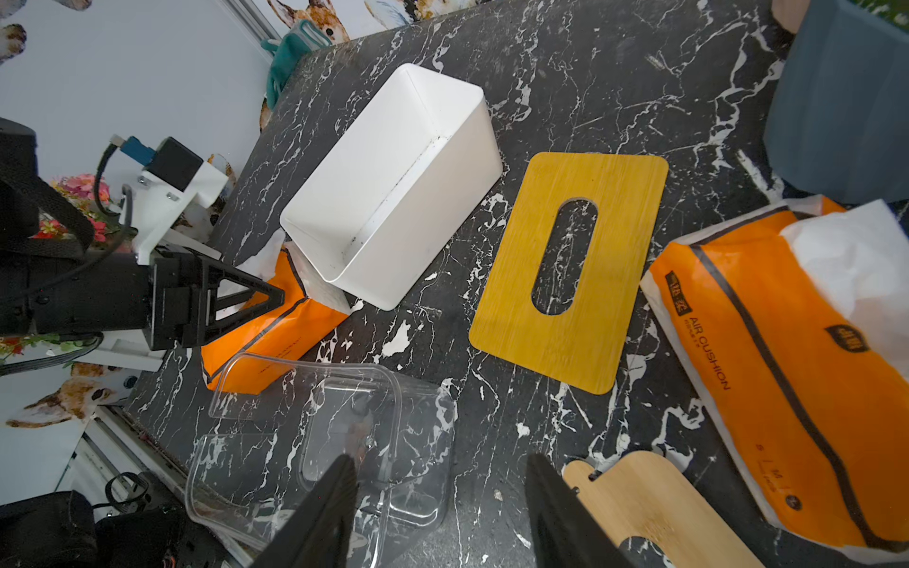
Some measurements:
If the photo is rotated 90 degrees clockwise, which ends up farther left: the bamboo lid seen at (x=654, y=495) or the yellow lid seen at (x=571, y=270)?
the bamboo lid
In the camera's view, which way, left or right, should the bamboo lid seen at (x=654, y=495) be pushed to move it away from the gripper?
right
